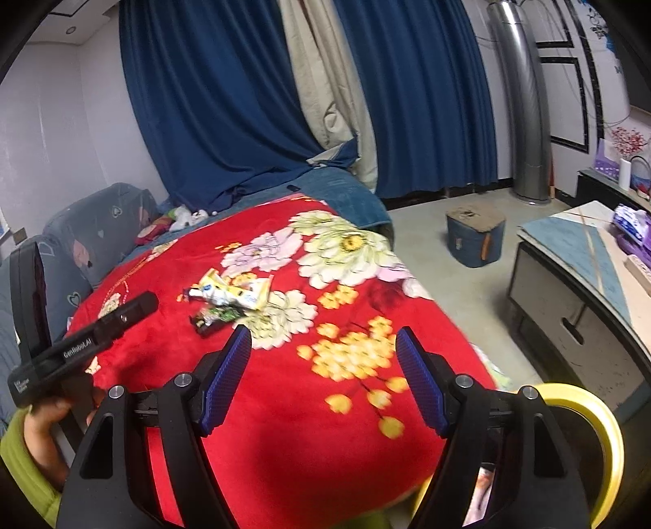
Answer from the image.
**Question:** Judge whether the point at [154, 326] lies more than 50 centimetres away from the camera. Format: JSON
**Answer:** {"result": false}

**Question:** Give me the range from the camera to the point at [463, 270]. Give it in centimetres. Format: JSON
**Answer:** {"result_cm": 113.0}

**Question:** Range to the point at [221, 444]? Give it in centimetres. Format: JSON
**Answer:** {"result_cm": 16.5}

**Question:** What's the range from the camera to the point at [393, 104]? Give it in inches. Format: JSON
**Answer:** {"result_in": 56.6}

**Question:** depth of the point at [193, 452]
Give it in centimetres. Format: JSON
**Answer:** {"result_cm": 4.3}

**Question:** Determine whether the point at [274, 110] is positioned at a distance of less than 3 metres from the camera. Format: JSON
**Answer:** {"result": true}

